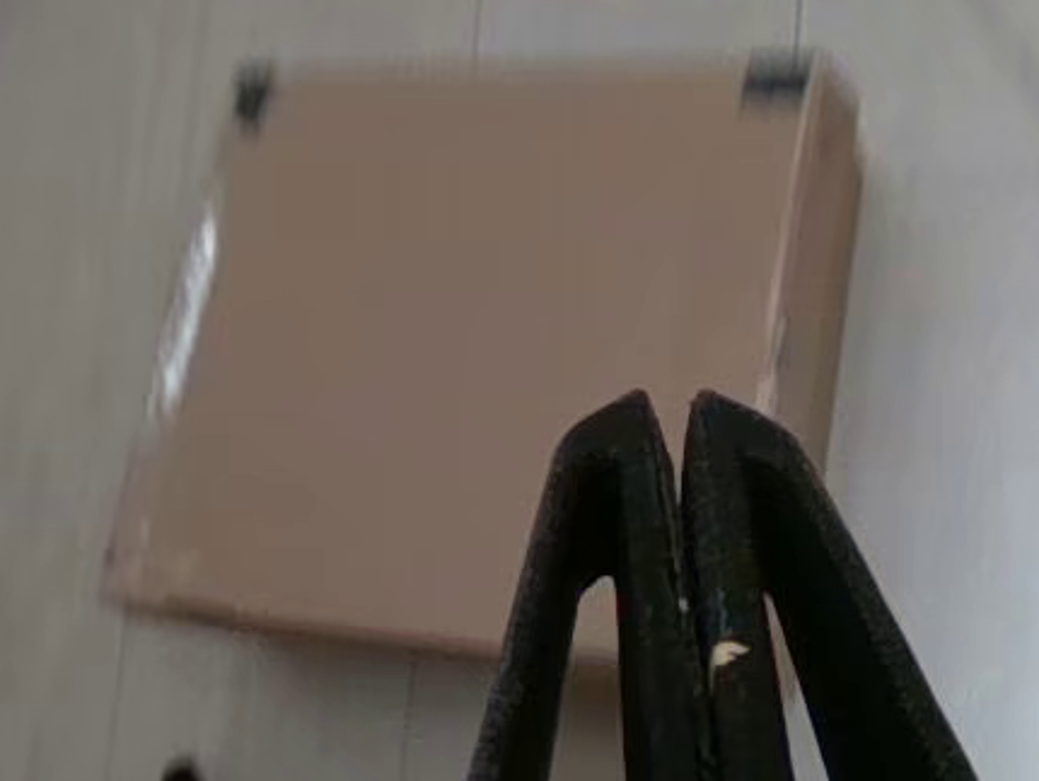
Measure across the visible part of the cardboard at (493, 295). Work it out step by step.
Real size ≈ 30.7 cm
Opposite edges: (449, 651), (522, 68)
Apparent size = √((522 − 449)² + (651 − 68)²) = 588 px
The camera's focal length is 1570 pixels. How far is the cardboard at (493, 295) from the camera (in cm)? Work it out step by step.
Depth = focal length × real size ÷ apparent size = 1570 × 30.7 ÷ 588 = 82.0 cm
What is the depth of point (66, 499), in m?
1.037
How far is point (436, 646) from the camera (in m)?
0.762
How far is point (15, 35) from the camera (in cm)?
112.8
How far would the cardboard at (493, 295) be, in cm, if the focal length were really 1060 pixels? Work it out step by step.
Depth = focal length × real size ÷ apparent size = 1060 × 30.7 ÷ 588 = 55.3 cm
